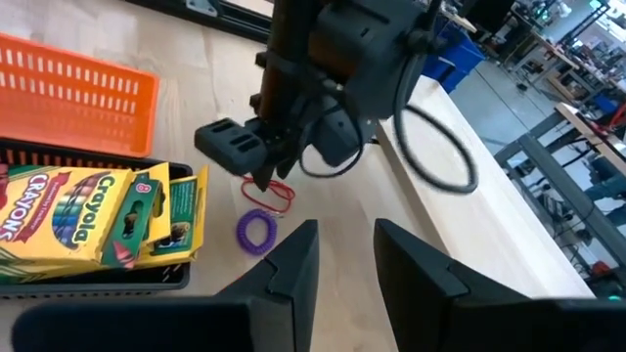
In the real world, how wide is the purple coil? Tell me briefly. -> About 0.043 meters, judging by the image.
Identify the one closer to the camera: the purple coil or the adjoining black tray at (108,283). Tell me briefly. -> The adjoining black tray is closest.
